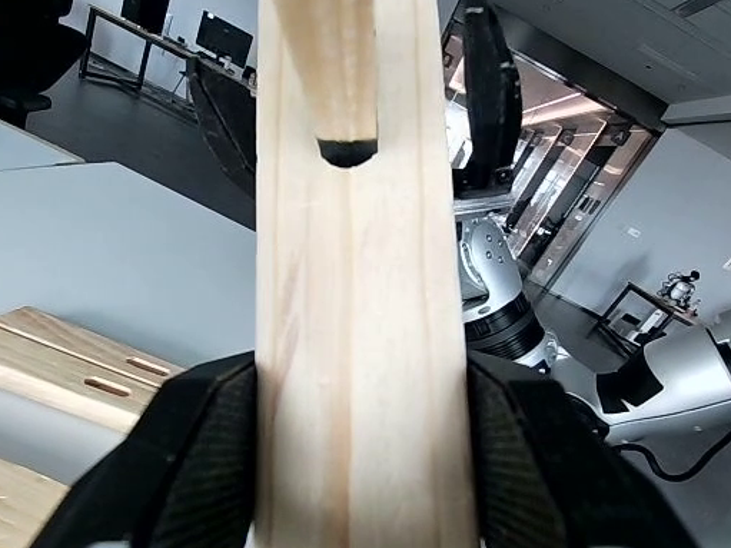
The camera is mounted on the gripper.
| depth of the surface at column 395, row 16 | 11 centimeters |
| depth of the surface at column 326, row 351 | 8 centimeters |
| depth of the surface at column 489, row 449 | 7 centimeters |
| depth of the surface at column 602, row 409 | 29 centimeters |
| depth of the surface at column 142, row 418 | 6 centimeters |
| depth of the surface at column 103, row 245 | 50 centimeters |
